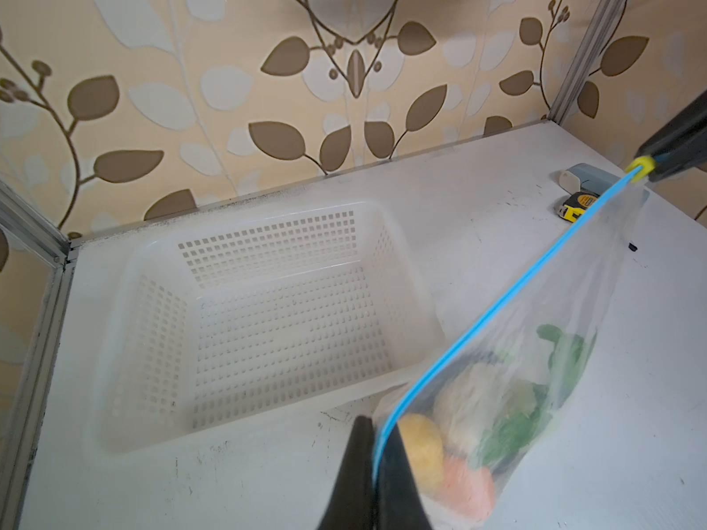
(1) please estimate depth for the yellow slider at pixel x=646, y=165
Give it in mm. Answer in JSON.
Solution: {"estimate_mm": 137}
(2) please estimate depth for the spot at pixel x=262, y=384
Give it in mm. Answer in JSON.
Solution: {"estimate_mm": 395}
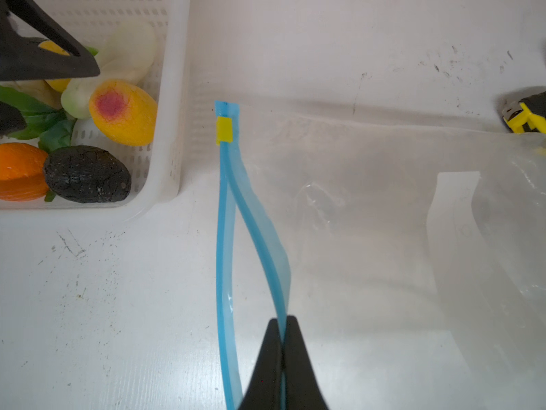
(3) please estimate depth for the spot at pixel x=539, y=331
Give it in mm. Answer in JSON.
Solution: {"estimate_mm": 226}
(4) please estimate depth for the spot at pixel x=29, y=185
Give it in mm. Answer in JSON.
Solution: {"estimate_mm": 254}
